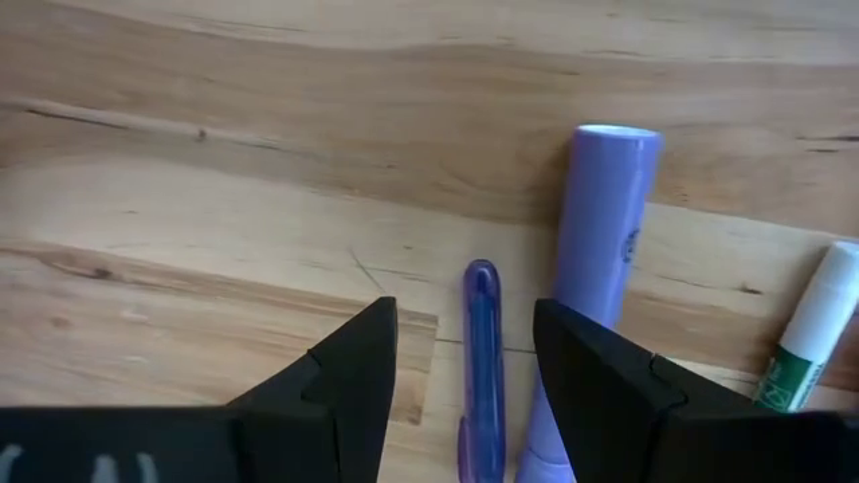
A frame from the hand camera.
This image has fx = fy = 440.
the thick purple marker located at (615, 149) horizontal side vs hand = Right.
